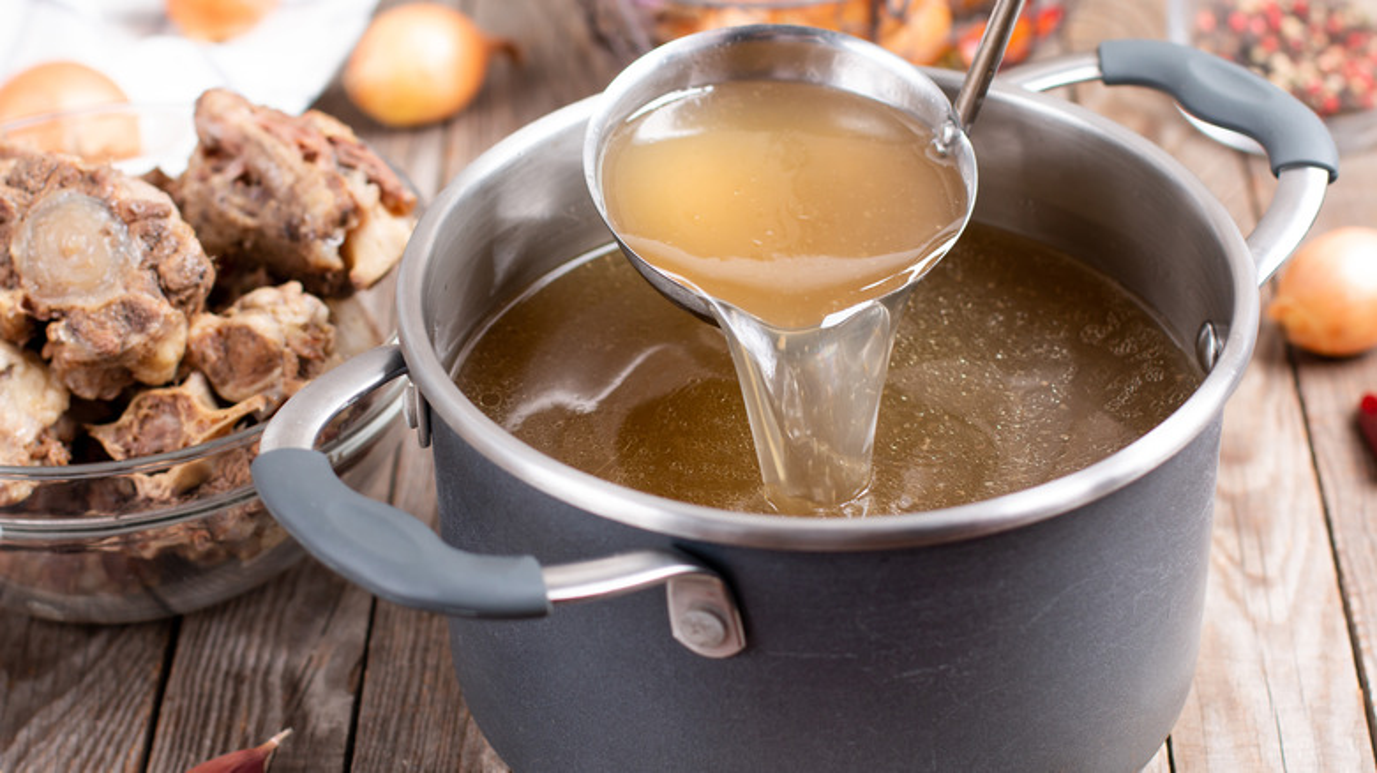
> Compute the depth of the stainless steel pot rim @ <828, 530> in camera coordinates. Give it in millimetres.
625
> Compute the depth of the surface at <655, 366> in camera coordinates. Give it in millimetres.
801
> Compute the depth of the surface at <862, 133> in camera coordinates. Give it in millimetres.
800
